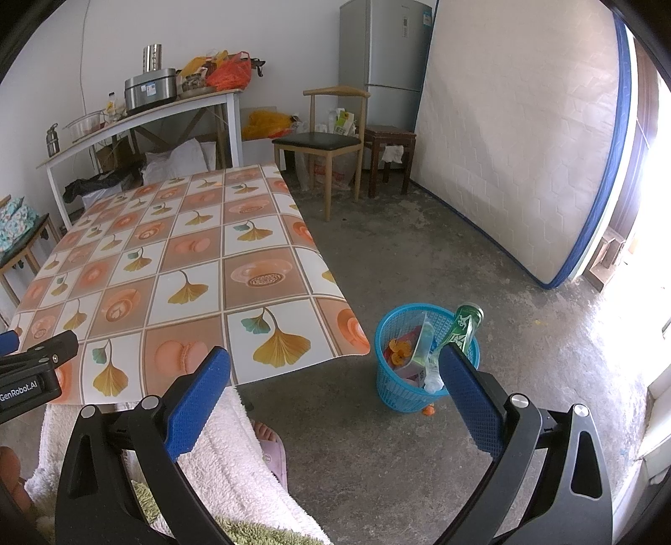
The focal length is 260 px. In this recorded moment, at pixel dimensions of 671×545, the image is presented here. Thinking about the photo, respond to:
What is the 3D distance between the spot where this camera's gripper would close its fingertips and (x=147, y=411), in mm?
93

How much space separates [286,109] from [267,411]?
2.338 meters

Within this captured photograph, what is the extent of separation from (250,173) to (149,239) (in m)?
0.317

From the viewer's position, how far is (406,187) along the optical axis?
5.423ft

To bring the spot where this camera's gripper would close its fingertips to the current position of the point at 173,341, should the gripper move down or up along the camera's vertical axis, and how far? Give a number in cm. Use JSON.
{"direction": "down", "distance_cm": 2.8}

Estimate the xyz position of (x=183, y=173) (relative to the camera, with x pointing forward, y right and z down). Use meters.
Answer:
(1.342, -0.943, -0.654)

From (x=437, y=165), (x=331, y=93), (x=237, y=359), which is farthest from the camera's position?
(x=437, y=165)

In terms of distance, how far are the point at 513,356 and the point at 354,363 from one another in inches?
22.72

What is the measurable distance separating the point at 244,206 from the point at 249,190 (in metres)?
0.078

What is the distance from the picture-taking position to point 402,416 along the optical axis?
1.958 feet

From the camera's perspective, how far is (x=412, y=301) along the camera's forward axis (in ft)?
3.032

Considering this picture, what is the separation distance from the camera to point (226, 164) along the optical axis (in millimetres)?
1614

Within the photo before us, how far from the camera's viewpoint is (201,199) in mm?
476

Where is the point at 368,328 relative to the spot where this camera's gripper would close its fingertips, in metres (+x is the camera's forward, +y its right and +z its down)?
(0.699, 0.116, 0.133)

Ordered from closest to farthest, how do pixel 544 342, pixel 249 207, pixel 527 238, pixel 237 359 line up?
pixel 237 359, pixel 249 207, pixel 544 342, pixel 527 238

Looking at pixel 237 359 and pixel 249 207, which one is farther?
pixel 249 207

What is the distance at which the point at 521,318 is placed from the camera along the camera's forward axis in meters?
0.847

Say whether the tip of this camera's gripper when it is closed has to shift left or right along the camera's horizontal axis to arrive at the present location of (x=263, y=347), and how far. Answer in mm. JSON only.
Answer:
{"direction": "left", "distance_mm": 63}

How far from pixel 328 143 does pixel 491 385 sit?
1351 mm

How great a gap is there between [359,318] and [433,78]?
5.802ft

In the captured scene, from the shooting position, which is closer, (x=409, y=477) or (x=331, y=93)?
(x=409, y=477)

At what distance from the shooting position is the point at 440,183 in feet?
5.171

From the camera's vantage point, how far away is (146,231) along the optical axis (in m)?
0.384

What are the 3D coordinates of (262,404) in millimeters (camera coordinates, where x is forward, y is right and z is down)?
(615, -188, 344)

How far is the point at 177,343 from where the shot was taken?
21.3 centimetres

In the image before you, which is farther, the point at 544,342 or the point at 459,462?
the point at 544,342

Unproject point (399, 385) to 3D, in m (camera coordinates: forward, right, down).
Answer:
(0.471, 0.133, 0.217)
